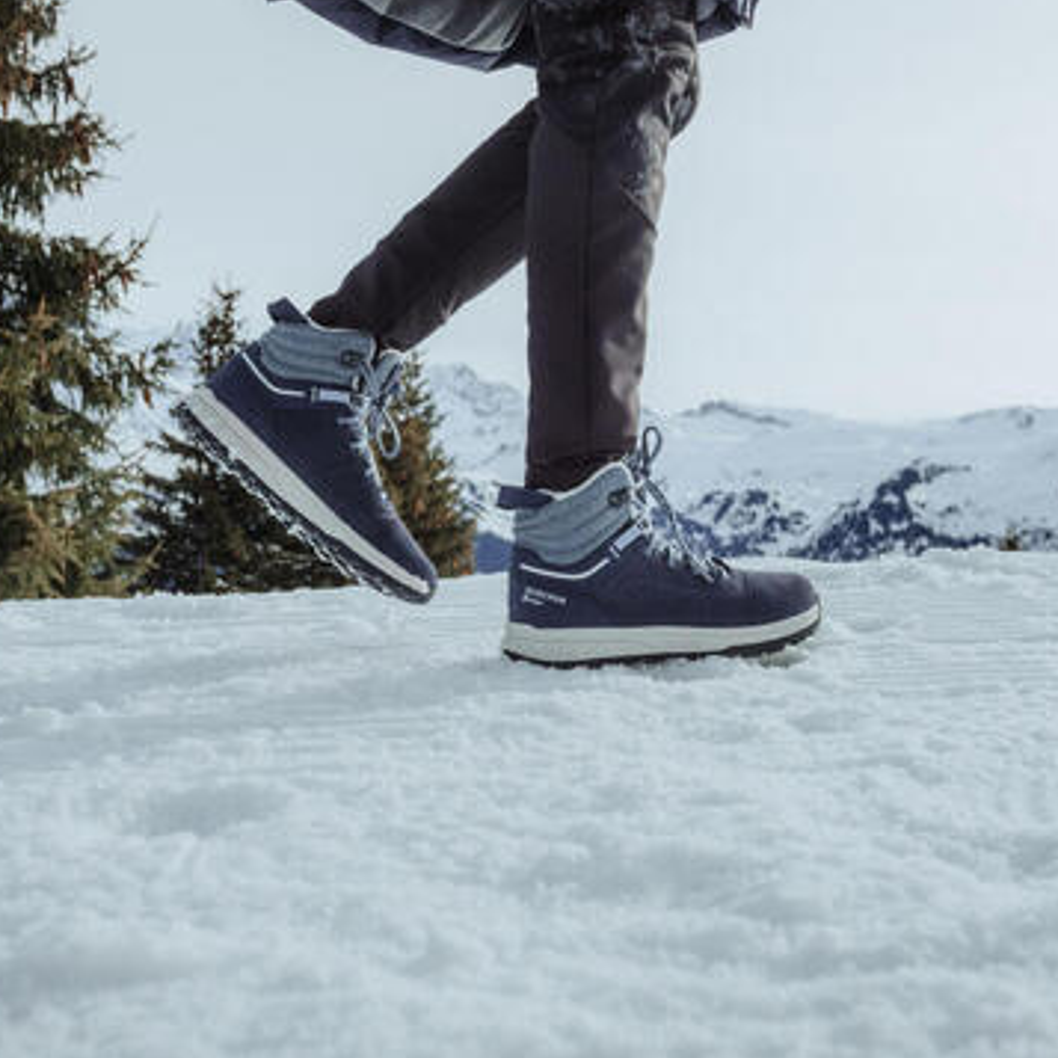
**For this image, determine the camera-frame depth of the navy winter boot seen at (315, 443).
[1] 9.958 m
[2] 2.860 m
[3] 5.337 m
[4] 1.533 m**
4

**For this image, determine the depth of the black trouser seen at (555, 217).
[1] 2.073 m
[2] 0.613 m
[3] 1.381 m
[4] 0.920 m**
3

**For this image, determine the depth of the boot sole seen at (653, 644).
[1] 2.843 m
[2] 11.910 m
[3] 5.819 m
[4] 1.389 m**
4

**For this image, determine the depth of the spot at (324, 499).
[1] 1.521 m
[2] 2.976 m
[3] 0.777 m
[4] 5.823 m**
1

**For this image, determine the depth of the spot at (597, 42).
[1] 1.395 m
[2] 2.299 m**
1

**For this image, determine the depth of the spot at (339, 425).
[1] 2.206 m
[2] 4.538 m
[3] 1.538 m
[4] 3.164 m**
3

